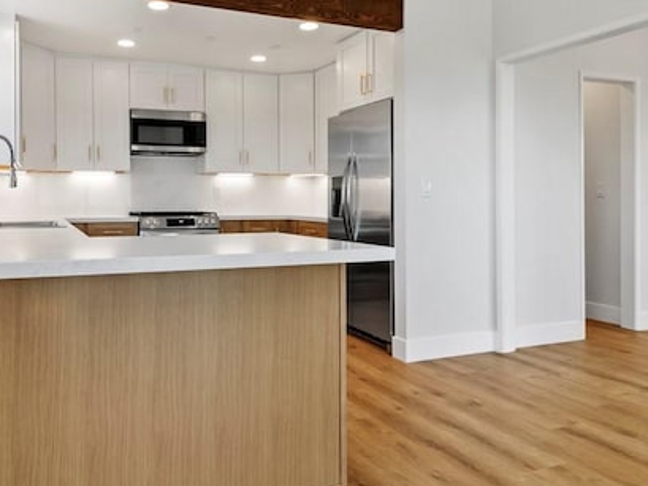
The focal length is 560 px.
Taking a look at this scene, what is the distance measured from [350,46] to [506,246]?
6.10 ft

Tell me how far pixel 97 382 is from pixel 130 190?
13.6 feet

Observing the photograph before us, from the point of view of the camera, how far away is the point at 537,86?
417 cm

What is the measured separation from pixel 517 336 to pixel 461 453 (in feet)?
6.21

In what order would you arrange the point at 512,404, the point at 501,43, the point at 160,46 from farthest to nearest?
1. the point at 160,46
2. the point at 501,43
3. the point at 512,404

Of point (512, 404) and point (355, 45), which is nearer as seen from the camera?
point (512, 404)

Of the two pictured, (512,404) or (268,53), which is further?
(268,53)

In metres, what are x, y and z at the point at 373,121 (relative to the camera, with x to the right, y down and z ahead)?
(0.34, -0.87, 4.02)

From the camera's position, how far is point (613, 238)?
4991 millimetres

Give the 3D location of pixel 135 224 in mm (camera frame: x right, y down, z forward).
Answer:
(-1747, -176, 5052)

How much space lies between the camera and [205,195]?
588 centimetres

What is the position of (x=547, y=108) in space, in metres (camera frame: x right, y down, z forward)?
(1.59, -0.98, 4.21)

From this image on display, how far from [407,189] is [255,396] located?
2.15 m

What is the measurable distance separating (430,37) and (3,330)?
3.18 m

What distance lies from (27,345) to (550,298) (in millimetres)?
3724

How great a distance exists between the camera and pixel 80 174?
5.25 metres

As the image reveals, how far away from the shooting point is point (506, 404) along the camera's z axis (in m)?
3.09

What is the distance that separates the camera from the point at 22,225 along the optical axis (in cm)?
353

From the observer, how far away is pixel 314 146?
18.5 ft

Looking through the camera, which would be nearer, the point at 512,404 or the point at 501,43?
the point at 512,404

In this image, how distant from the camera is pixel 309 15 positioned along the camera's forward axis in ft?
10.9

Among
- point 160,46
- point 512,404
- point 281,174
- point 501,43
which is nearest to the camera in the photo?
point 512,404

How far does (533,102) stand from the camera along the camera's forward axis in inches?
164
